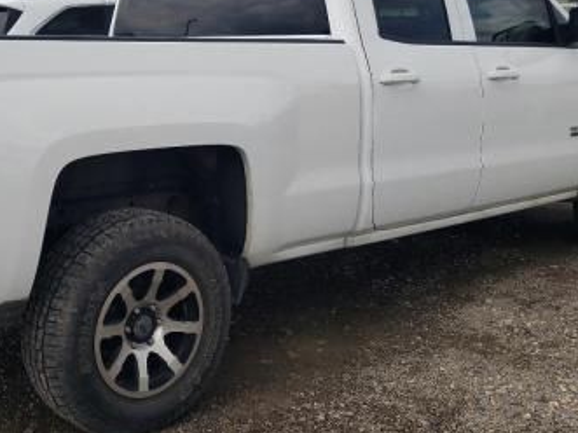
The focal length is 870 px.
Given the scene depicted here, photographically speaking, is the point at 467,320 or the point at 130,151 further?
the point at 467,320

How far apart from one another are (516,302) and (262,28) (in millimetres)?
1977

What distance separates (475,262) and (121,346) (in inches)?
117

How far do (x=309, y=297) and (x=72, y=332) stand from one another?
6.81 ft

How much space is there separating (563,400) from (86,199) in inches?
78.7

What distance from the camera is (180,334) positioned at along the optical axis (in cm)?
325

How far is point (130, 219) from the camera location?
119 inches

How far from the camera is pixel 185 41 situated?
308cm

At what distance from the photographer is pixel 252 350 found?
4.01m

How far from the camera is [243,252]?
3.44 meters

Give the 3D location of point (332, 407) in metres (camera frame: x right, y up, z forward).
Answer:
(0.16, -0.73, 3.45)

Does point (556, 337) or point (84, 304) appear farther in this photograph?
point (556, 337)

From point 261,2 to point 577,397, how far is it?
214cm

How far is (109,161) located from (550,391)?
1.97 meters

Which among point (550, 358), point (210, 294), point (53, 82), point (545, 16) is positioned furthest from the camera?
point (545, 16)

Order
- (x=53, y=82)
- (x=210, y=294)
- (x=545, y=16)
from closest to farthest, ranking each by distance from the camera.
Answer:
1. (x=53, y=82)
2. (x=210, y=294)
3. (x=545, y=16)

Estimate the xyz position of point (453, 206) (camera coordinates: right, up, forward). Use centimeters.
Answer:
(78, 5, 432)

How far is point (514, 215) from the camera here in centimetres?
665

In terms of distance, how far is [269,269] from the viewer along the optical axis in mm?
5309

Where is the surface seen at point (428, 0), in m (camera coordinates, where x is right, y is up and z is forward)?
(0.67, 1.04, 4.24)

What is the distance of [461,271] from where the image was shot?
527cm

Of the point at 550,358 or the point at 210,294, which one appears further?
the point at 550,358

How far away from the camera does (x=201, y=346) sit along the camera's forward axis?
10.7ft
